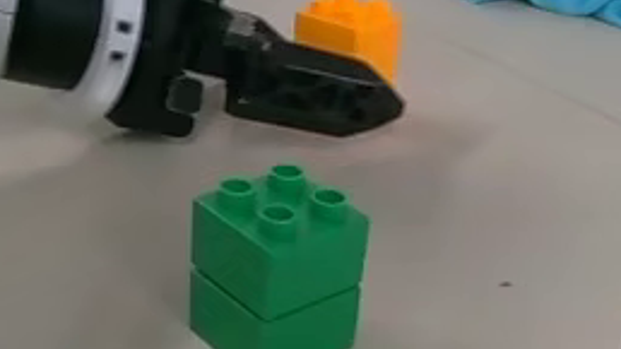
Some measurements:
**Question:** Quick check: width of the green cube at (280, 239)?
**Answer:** 0.046 m.

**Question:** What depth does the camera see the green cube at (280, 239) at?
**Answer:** 0.224 m.

